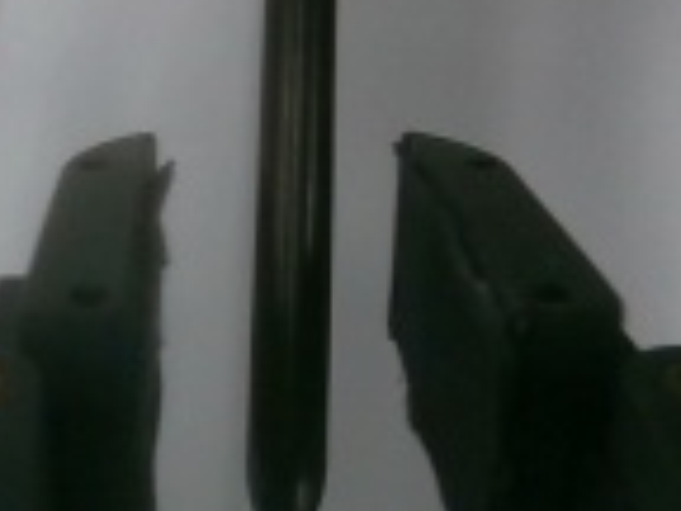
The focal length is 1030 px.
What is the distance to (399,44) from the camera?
0.542 ft

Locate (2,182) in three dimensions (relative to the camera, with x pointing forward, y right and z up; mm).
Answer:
(143, -49, 10)

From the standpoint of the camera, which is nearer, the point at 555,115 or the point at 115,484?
the point at 115,484

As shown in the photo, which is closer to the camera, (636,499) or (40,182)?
(636,499)

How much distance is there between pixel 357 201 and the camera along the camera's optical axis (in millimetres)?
162

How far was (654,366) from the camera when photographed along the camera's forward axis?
76 millimetres

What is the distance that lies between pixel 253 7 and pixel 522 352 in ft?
0.31

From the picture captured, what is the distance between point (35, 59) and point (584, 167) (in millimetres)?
91

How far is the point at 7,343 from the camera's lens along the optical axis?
7.4 cm

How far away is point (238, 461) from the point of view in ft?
0.51

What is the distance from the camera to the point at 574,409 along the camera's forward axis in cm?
8.0

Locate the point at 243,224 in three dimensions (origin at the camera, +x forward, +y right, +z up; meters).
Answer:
(0.156, -0.015, 0.005)

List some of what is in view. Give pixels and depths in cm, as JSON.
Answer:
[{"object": "pen", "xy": [295, 63], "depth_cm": 8.7}]

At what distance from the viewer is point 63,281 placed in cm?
7.9

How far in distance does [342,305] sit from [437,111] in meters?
0.04

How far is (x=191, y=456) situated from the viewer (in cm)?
15.2
